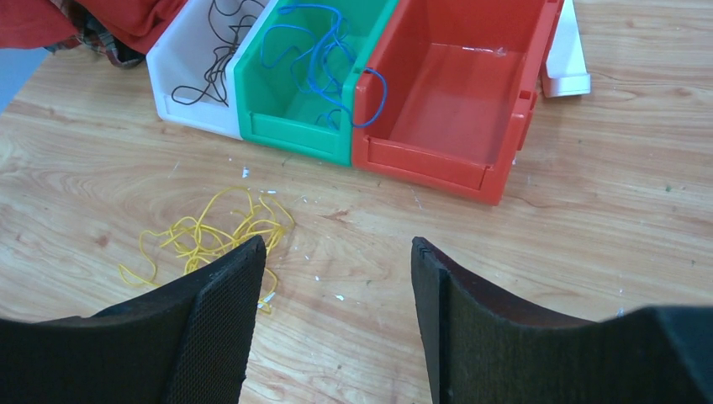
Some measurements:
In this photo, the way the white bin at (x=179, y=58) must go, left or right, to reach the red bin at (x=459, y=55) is right.
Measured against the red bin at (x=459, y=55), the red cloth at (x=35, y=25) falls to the left in the image.
